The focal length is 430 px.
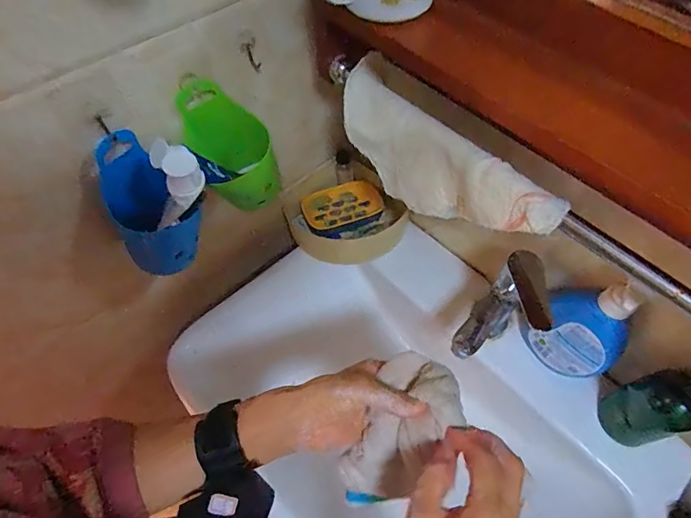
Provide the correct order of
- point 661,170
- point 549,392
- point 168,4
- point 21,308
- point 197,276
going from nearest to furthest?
point 661,170 → point 168,4 → point 21,308 → point 549,392 → point 197,276

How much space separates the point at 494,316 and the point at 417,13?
34.3cm

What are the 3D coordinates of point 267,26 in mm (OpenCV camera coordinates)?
(-83, -250, 461)

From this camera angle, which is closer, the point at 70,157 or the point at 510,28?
the point at 510,28

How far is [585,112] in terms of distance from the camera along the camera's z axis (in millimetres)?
365

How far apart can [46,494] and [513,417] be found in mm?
560

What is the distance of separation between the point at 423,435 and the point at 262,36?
1.427 feet

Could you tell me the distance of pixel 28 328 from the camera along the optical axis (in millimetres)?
511

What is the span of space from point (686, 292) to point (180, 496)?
1.448 ft

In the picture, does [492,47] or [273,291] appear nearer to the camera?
[492,47]

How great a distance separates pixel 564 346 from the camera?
0.54 metres

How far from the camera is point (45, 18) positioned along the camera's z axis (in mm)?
329

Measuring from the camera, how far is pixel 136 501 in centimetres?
34.9

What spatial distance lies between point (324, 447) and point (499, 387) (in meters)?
0.37

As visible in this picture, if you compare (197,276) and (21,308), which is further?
(197,276)

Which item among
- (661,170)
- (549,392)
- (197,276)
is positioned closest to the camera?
(661,170)

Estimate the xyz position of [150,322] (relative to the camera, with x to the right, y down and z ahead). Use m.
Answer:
(-0.291, 0.095, 0.648)

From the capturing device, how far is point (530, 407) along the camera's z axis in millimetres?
613

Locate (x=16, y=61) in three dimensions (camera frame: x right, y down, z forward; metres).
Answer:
(-0.250, -0.150, 0.332)

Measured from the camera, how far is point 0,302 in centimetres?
46.6

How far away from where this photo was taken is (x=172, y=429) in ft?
1.21

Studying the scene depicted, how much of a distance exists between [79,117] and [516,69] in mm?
397

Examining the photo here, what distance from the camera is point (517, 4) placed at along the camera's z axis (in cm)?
35.8
